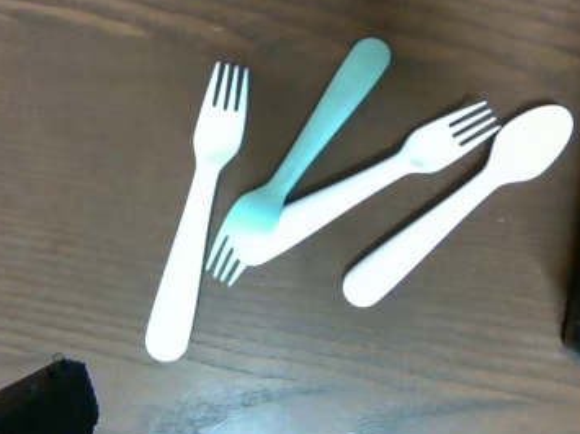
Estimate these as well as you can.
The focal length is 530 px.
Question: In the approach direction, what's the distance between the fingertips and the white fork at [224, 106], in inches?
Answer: The white fork at [224, 106] lies ahead of the gripper tips, along the gripper axis, by 8.6 inches.

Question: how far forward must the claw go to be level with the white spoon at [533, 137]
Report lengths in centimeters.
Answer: To be level with the white spoon at [533, 137], the gripper must still advance 21.5 centimeters.

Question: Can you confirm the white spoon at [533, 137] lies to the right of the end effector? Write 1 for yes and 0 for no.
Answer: 1

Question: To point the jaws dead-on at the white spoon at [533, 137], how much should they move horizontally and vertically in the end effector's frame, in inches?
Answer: The sideways and vertical offset from the gripper's axis to the white spoon at [533, 137] is 4.4 inches right and 1.0 inches down.

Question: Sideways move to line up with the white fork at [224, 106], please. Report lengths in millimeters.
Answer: The left/right gap between the gripper fingers and the white fork at [224, 106] measures 61 millimeters left.

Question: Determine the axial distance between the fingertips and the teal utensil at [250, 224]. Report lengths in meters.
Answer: The forward distance from the fingertips along the tool axis to the teal utensil at [250, 224] is 0.179 meters.

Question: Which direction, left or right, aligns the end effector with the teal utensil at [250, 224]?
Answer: For alignment with the teal utensil at [250, 224], the direction of travel is left.

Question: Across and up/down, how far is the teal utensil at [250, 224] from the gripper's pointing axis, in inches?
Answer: The sideways and vertical offset from the gripper's axis to the teal utensil at [250, 224] is 1.8 inches left and 2.5 inches down.

